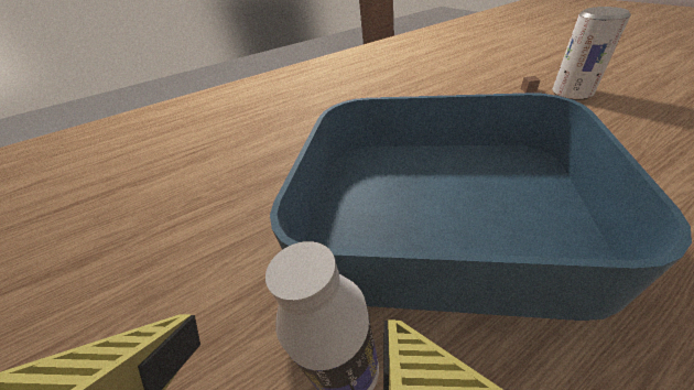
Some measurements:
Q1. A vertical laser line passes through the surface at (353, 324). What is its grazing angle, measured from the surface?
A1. 23°

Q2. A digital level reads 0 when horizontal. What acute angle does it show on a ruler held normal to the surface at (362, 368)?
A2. 0°

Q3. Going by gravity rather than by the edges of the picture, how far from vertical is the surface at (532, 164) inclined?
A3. 90°

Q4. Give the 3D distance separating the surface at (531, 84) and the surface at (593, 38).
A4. 103 mm

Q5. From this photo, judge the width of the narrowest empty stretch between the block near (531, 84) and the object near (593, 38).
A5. 25 mm

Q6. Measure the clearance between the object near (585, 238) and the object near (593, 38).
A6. 176 mm

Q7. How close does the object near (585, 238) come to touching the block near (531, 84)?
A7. 185 mm

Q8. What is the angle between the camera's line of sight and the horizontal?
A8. 40°

